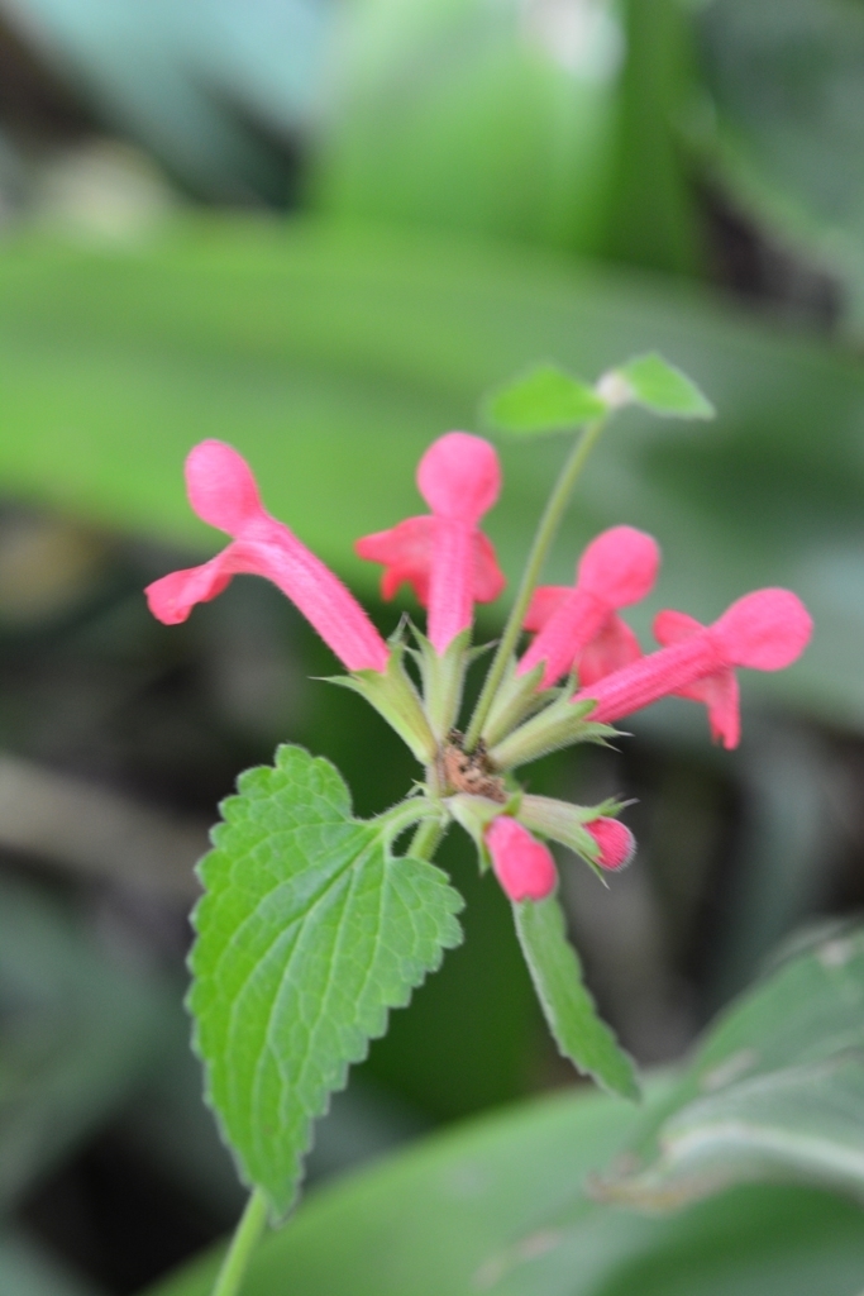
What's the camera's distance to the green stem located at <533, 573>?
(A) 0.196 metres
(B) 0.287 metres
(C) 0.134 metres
(C)
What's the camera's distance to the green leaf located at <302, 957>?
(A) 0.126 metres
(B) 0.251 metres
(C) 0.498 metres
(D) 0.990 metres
(A)
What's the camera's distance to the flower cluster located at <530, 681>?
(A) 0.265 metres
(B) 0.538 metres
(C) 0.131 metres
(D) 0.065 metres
(C)
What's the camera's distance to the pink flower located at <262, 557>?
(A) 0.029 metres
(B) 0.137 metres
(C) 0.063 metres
(B)
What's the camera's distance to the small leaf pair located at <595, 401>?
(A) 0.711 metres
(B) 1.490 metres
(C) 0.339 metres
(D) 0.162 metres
(D)
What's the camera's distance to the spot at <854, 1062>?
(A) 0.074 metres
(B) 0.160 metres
(B)
